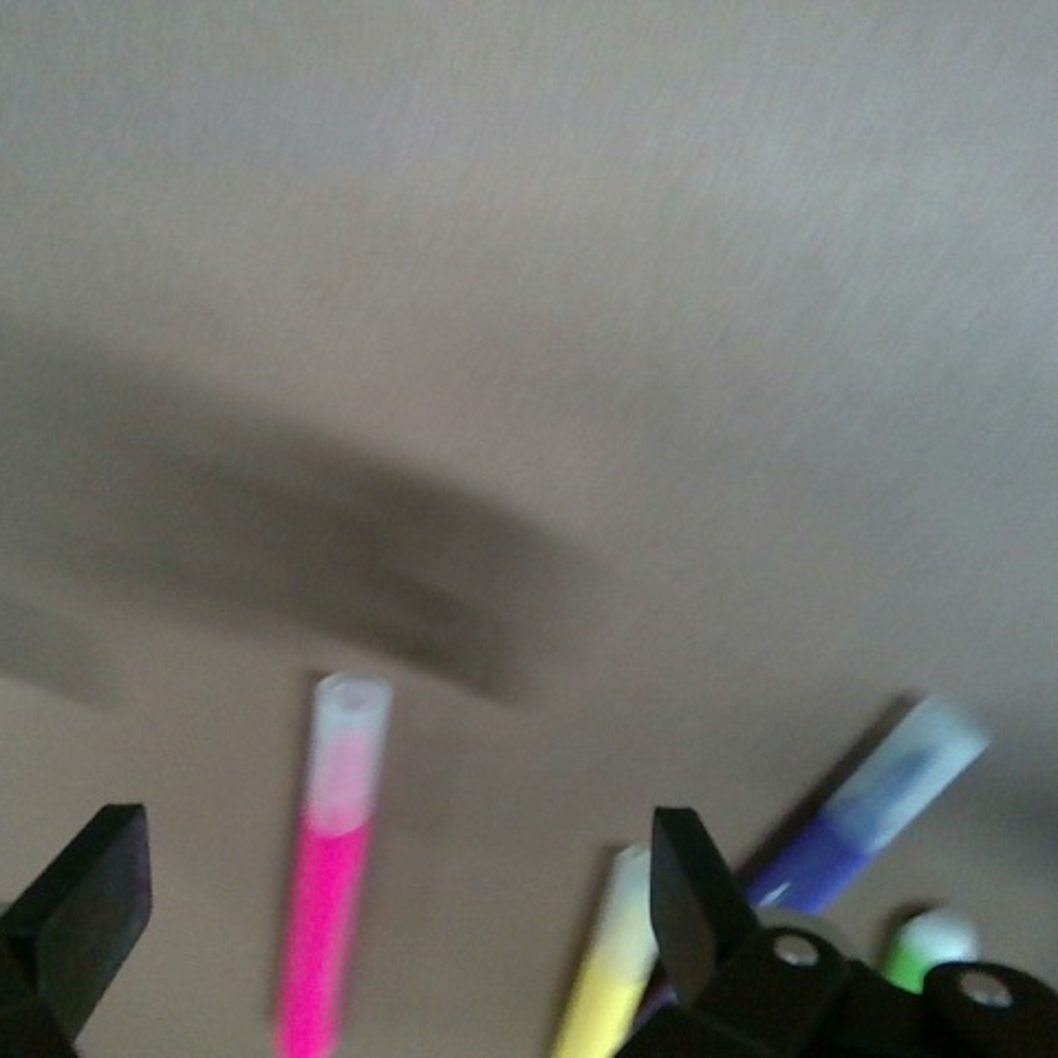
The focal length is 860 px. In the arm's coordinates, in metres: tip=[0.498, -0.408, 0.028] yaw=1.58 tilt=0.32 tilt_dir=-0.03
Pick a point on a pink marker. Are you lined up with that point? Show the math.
Pink marker: pixel (351, 704)
Where the gripper would land: (409, 740)
Error right in the image ≈ -0.012 m
Error up in the image ≈ 0.014 m
Image right, in the arm's axes = (cos(yaw), sin(yaw)) = (cos(1.58), sin(1.58)) = (-0.009, 1.000)
Image up, in the arm's axes = (-sin(yaw), cos(yaw)) = (-1.000, -0.009)
Move = error right × image right + error up × image up = -0.012 × (-0.009, 1.000) + 0.014 × (-1.000, -0.009) = (-0.014, -0.012) m
Target = tip + move = (0.498, -0.408) + (-0.014, -0.012) = (0.484, -0.420) m
Distance to move = √((-0.014)² + (-0.012)²) = 0.018 m
Lined up (within 0.02 m)? 0.018 < 0.02, so yes
